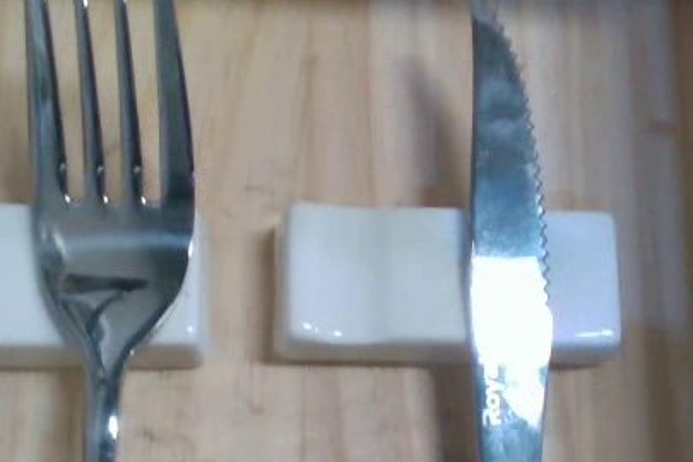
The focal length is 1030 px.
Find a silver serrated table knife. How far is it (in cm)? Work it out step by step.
Location: (507, 286)
Edge pixels: (473, 361), (550, 361)
Size in the image = 550 - 473 = 77 px
Actual size: about 1.7 cm
Distance = focal length * actual size / size in the image = 1030 * 1.7 / 77 = 22.7 cm
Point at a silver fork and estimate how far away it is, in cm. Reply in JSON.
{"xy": [106, 236], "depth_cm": 21.1}
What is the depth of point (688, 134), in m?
0.254
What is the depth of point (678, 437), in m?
0.238
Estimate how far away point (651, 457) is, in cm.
23.7
